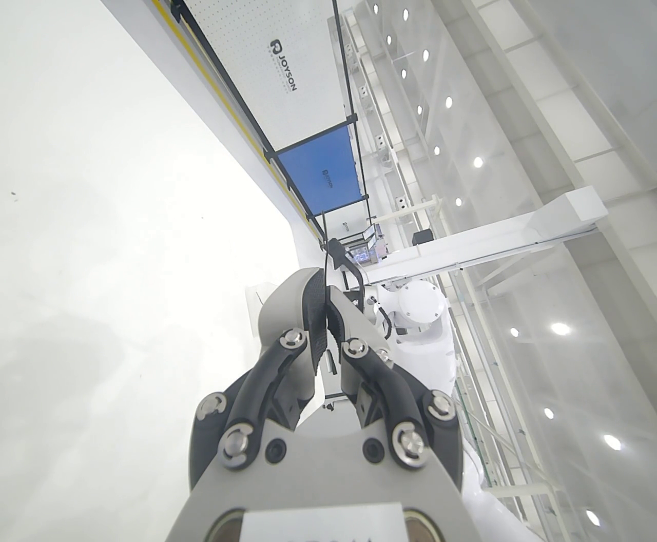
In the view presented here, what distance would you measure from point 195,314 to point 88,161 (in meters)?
0.19

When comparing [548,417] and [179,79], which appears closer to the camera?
[179,79]

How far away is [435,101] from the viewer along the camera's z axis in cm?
386.4

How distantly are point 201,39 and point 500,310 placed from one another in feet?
15.58

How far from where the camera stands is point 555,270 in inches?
103.37

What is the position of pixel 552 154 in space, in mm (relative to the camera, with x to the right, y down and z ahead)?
(2417, -1336, 2353)

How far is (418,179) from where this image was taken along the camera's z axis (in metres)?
4.50

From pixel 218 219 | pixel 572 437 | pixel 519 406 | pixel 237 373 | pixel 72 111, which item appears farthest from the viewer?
pixel 519 406

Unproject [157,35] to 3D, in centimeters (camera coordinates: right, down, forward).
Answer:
(-94.6, -143.1, 128.6)

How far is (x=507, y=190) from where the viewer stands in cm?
297.2

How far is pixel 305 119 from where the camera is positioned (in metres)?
2.12

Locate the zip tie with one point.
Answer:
[326, 254]

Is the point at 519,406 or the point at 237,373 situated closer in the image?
the point at 237,373

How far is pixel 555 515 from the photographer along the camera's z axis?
2889 mm

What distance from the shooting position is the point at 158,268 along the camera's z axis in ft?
0.88

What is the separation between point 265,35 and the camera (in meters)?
1.55

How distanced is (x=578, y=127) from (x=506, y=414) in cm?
402.8

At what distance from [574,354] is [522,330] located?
781 millimetres
